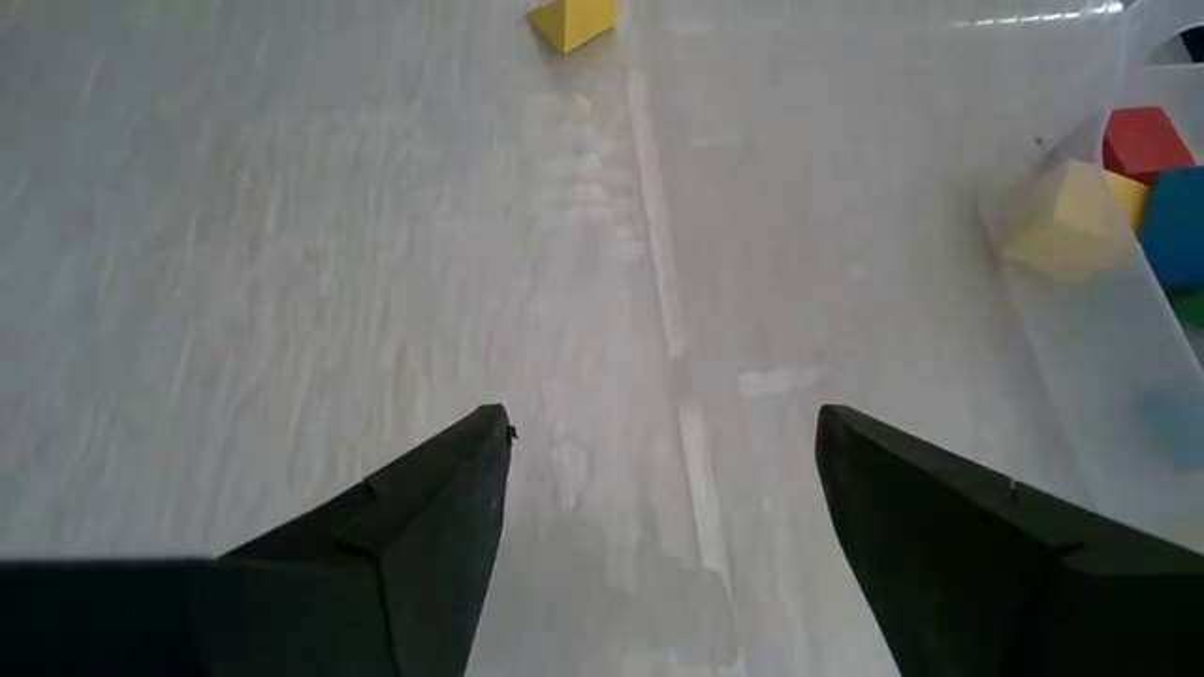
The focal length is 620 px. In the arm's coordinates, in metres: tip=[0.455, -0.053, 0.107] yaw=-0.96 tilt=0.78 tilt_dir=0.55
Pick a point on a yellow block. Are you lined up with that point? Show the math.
Yellow block: at (1067, 236)
Where the gripper would land if lowered vertically: (613, 523)
Error right in the picture ≈ 0.164 m
Error up in the picture ≈ 0.098 m
Picture right, in the arm's axes = (cos(yaw), sin(yaw)) = (cos(-0.96), sin(-0.96)) = (0.574, -0.819)
Picture up, in the arm's axes = (-sin(yaw), cos(yaw)) = (0.819, 0.574)
Move = error right × picture right + error up × picture up = 0.164 × (0.574, -0.819) + 0.098 × (0.819, 0.574) = (0.174, -0.078) m
Target = tip + move = (0.455, -0.053) + (0.174, -0.078) = (0.629, -0.131) m
Distance to move = √(0.174² + (-0.078)²) = 0.191 m
Lined up (within 0.02 m)? 0.191 ≥ 0.02, so no
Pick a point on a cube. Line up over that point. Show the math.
Cube: at (1142, 143)
Where the gripper would land if lowered vertically: (613, 523)
Error right in the picture ≈ 0.200 m
Error up in the picture ≈ 0.136 m
Picture right, in the arm's axes = (cos(yaw), sin(yaw)) = (cos(-0.96), sin(-0.96)) = (0.574, -0.819)
Picture up, in the arm's axes = (-sin(yaw), cos(yaw)) = (0.819, 0.574)
Move = error right × picture right + error up × picture up = 0.200 × (0.574, -0.819) + 0.136 × (0.819, 0.574) = (0.226, -0.086) m
Target = tip + move = (0.455, -0.053) + (0.226, -0.086) = (0.681, -0.139) m
Distance to move = √(0.226² + (-0.086)²) = 0.242 m
Lined up already (within 0.02 m)? 0.242 ≥ 0.02, so no
